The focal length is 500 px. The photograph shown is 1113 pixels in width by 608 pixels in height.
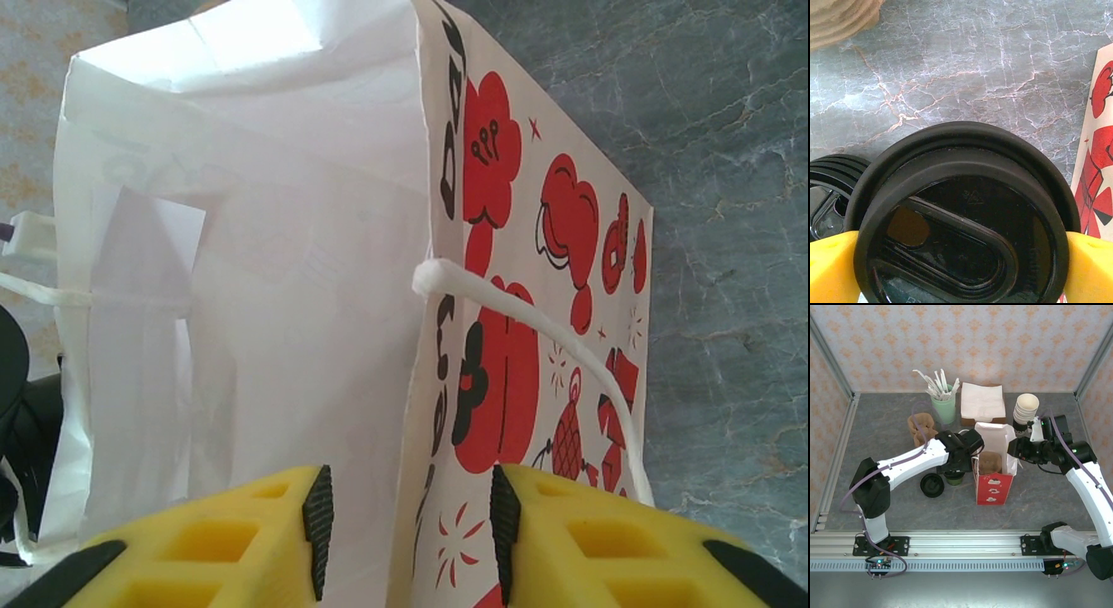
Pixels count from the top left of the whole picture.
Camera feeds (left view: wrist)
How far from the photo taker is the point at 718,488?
0.264 metres

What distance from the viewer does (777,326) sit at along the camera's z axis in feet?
0.830

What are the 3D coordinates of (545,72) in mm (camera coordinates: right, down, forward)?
(93, -154, 334)

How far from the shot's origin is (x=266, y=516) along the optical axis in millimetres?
69

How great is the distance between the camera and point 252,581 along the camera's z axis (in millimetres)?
55

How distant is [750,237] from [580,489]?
250 mm

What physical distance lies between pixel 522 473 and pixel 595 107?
0.292 m

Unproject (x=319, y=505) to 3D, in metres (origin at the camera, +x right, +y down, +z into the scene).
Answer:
(-0.015, 0.034, 0.082)

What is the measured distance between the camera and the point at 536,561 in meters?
0.065

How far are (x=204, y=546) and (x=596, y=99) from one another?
0.328 metres

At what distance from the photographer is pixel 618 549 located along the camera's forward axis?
0.070 meters

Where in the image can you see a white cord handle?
[530, 311]

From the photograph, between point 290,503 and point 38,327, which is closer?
point 290,503

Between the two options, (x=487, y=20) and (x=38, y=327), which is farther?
(x=38, y=327)

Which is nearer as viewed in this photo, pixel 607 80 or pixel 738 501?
pixel 738 501

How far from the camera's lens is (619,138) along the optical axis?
0.303 metres

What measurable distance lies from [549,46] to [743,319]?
0.698ft

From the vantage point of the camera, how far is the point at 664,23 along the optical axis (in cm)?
29.2
